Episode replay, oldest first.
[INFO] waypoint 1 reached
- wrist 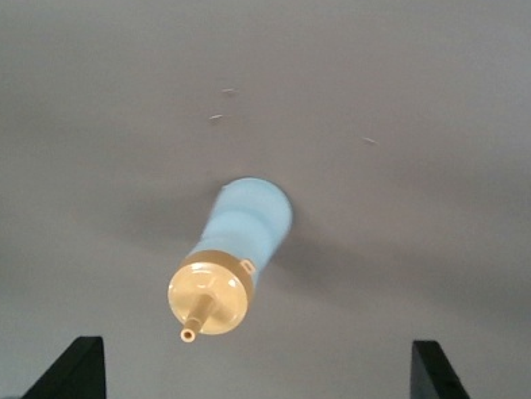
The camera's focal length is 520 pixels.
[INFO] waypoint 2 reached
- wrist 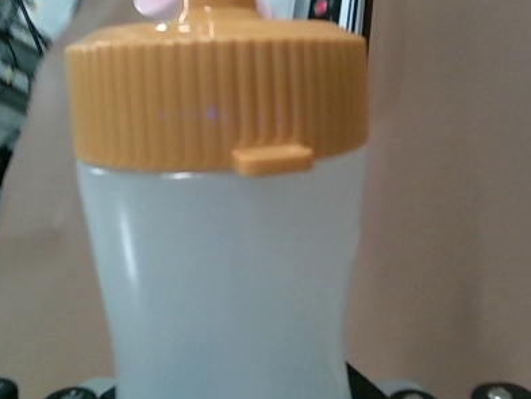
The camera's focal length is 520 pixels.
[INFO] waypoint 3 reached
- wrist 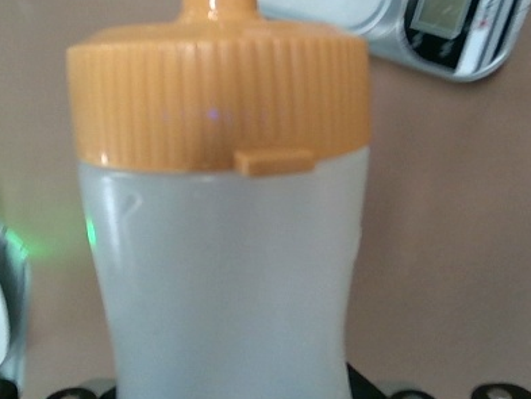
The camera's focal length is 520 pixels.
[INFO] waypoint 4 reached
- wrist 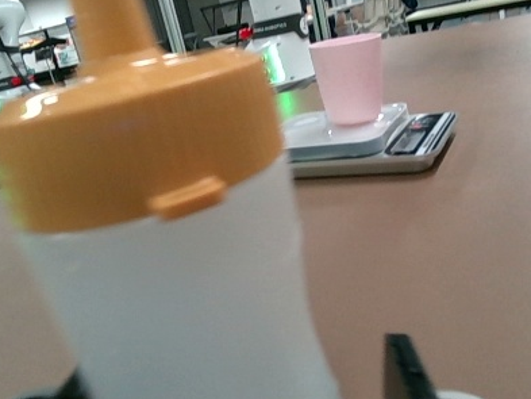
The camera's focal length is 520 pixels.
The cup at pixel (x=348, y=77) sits 0.501m from the camera.
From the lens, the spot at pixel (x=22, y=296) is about 0.416m away.
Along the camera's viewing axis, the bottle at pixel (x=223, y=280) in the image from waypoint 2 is 0.083m out.
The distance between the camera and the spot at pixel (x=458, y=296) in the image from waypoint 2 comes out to 0.270m.
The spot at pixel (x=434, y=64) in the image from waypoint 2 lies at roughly 0.331m from the camera.
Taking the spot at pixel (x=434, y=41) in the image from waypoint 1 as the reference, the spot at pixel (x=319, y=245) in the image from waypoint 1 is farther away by 0.079m.
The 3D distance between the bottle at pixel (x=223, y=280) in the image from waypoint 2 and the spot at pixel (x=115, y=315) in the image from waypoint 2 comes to 0.025m.
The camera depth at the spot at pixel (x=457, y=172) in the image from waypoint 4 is 0.444m.
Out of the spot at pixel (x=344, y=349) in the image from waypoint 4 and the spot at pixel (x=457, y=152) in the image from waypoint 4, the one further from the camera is the spot at pixel (x=457, y=152) in the image from waypoint 4.
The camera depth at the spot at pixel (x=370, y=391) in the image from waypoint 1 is 0.533m.
